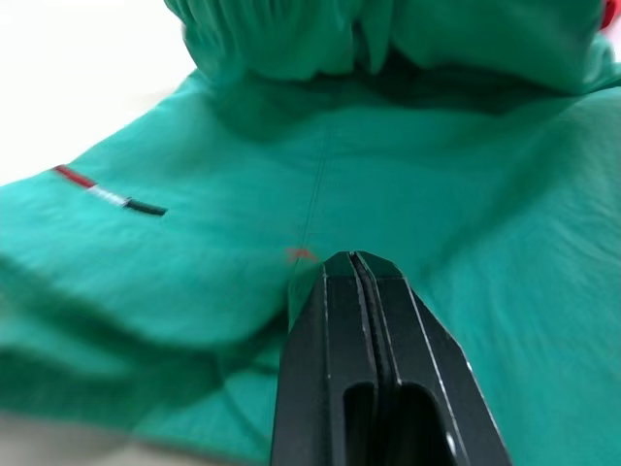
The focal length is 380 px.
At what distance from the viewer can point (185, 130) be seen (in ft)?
0.50

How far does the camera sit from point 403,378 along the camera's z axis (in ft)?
0.19

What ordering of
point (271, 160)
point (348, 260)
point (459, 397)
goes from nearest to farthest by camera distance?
point (459, 397) → point (348, 260) → point (271, 160)

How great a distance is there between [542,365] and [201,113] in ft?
0.49

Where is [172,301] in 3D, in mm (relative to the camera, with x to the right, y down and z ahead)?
(-31, 15, 85)

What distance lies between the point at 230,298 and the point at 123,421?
0.03 metres

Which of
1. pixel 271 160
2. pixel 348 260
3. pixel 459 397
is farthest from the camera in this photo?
pixel 271 160

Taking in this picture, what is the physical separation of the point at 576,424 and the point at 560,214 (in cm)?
5.9

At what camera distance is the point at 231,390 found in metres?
0.08

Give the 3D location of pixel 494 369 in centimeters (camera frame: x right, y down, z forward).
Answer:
(4.1, 3.0, 8.4)

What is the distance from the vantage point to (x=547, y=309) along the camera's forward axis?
92 millimetres

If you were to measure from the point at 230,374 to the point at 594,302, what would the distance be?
3.47 inches

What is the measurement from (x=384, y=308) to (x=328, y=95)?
0.12 metres

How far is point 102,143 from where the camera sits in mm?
138

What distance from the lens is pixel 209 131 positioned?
155 mm

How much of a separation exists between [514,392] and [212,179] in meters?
0.11

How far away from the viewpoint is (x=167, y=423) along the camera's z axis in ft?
0.26

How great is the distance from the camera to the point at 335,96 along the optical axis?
6.61 inches

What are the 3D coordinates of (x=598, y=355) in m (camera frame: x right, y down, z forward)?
(0.063, 0.027, 0.083)

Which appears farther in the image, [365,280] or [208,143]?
[208,143]

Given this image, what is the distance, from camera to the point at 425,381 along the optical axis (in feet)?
0.19

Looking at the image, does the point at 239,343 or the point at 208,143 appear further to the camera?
the point at 208,143

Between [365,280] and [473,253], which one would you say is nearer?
[365,280]
